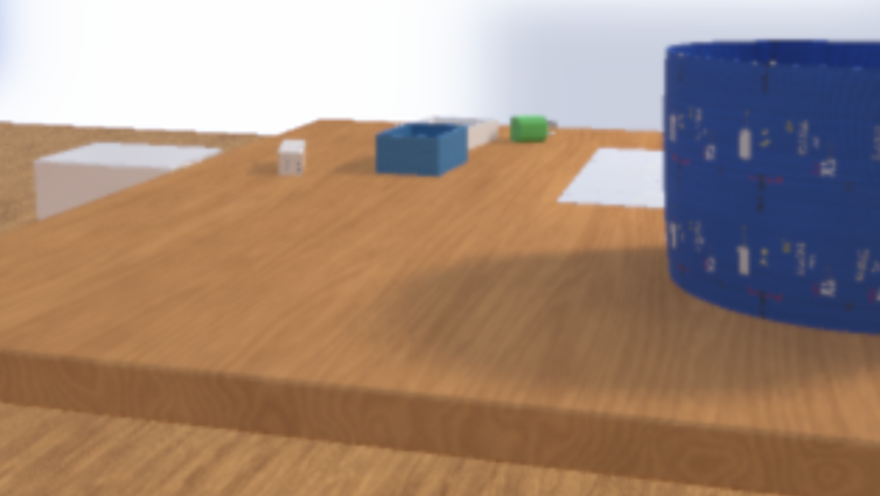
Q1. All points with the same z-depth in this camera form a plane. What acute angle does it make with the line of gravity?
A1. Approximately 14°

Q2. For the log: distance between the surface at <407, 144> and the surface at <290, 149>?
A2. Approximately 11cm

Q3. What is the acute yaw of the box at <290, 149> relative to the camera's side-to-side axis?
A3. Approximately 86°

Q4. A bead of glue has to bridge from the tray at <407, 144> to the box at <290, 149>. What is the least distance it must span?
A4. Approximately 7cm

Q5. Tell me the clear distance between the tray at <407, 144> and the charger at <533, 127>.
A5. Approximately 13cm

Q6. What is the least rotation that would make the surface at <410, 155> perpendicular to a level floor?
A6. Approximately 0°

